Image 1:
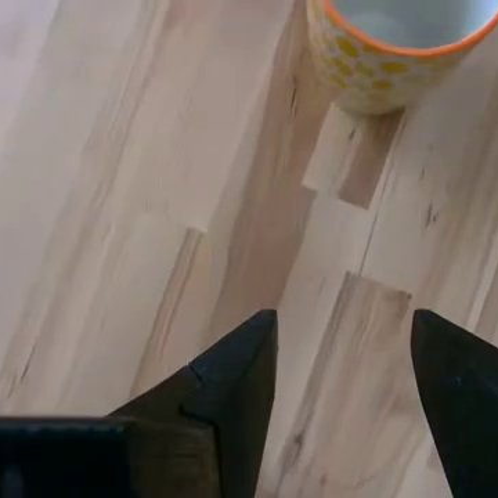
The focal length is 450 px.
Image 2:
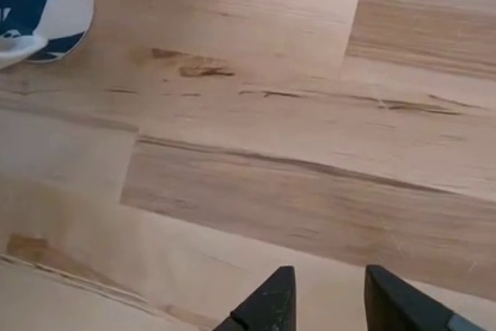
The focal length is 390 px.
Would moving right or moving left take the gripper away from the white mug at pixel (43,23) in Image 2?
Right
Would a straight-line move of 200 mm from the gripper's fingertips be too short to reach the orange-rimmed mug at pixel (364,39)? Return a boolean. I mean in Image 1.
False
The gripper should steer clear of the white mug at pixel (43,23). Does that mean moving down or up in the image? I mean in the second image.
Down
